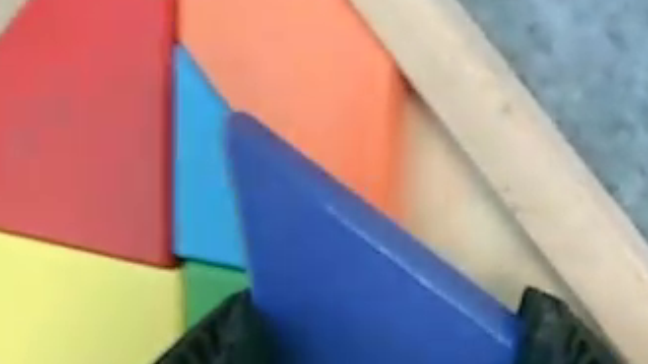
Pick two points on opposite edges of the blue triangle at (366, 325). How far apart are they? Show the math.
True span: about 3.1 cm
Endpoints: (276, 343), (494, 301)
Span in pixels = sqrt((494 - 276)^2 + (343 - 301)^2) = 222 px
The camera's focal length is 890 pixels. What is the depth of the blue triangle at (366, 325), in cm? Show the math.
Depth = focal length * true span / span in pixels = 890 * 3.1 / 222 = 12.4 cm
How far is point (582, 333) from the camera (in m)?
0.110
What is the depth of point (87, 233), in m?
0.151
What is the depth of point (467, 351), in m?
0.111
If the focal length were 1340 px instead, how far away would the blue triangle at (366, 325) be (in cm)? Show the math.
Depth = focal length * true span / span in pixels = 1340 * 3.1 / 222 = 18.7 cm
